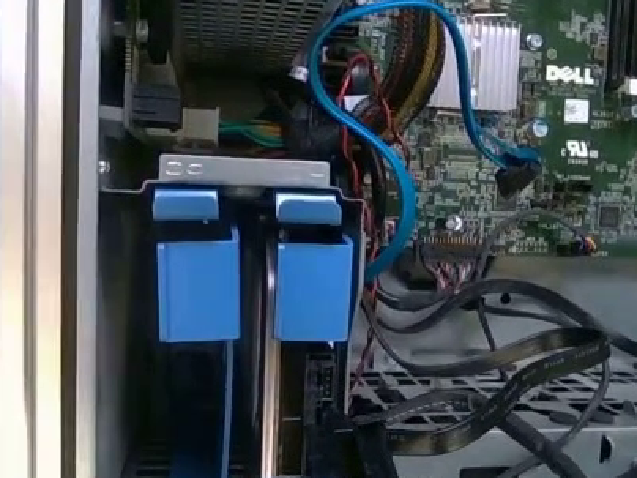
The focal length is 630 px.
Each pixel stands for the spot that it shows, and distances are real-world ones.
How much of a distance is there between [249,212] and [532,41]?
0.693 feet

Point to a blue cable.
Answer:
(377,139)

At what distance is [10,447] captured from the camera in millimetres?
295

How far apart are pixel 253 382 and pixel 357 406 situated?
3.31 inches

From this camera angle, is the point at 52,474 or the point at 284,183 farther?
the point at 52,474

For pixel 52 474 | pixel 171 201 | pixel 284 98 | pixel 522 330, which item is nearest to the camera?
pixel 171 201

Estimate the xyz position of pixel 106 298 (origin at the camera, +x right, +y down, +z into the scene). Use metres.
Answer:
(-0.056, 0.016, 0.162)

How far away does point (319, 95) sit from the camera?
0.659ft

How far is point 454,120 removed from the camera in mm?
311

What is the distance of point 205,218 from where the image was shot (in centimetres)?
15.8

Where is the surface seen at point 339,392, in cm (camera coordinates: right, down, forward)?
(0.6, 4.3, 17.5)

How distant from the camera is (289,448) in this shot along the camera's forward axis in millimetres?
171

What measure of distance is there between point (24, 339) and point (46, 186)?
7.5cm

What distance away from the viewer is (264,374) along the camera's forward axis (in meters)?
0.172

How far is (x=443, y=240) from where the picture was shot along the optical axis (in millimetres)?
312

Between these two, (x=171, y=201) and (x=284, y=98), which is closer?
(x=171, y=201)

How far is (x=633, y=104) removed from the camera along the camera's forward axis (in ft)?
1.075

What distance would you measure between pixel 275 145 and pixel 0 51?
153mm
